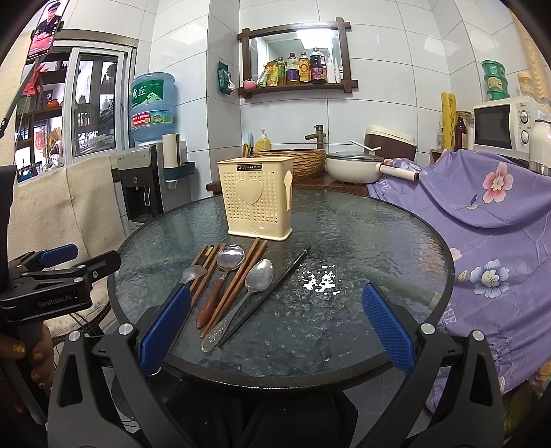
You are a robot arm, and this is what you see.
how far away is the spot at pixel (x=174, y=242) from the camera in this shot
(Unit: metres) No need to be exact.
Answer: 0.43 metres
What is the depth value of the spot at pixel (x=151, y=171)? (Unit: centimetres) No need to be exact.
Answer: 87 centimetres
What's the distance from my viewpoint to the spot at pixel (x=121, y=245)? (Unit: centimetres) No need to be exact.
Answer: 41 centimetres
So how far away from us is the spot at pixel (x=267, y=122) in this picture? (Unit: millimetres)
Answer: 1302 millimetres
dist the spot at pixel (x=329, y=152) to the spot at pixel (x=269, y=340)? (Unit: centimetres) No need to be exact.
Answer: 125 centimetres
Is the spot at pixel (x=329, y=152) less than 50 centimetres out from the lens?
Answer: no
